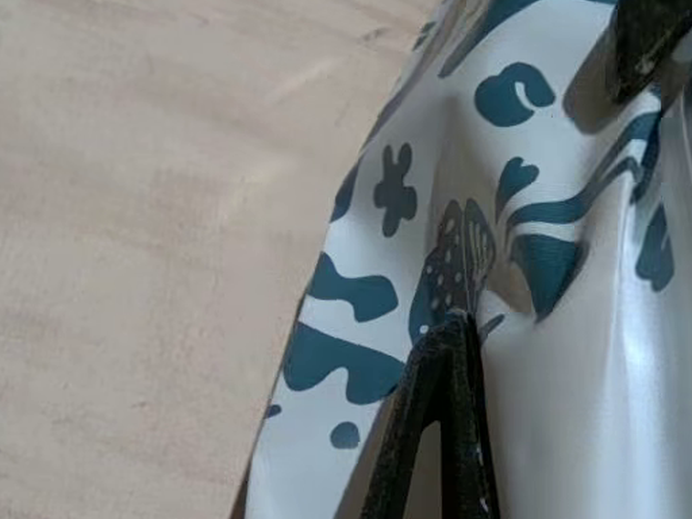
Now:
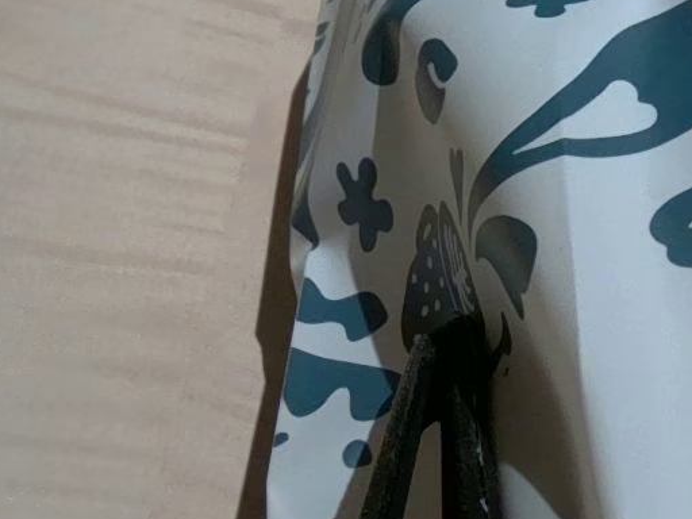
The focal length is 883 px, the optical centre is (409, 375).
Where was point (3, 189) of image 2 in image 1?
out of view
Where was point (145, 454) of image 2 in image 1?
out of view
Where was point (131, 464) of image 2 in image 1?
out of view
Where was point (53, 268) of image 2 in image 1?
out of view
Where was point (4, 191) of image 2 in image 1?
out of view
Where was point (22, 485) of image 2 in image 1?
out of view
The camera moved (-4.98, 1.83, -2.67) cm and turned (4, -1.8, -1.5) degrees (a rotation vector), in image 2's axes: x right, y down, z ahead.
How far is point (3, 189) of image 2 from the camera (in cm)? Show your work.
In image 1: out of view, so can't triangulate
Estimated depth ≈ 19.2 cm
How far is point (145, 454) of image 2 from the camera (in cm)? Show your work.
In image 1: out of view, so can't triangulate
Estimated depth ≈ 17.0 cm
